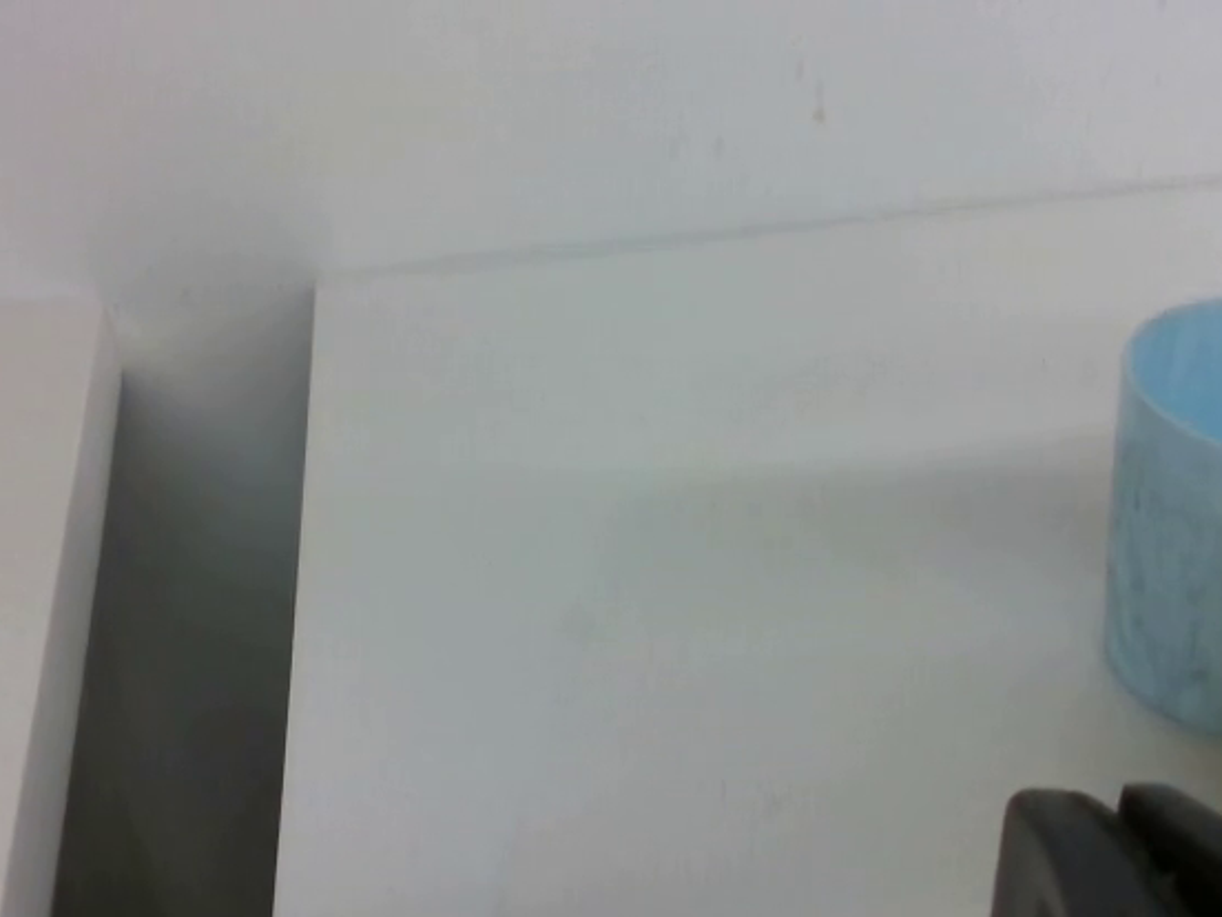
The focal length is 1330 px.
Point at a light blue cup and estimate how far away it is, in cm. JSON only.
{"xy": [1214, 512], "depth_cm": 30.0}
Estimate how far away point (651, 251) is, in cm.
58.7
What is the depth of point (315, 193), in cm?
55.4
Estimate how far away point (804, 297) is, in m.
0.547
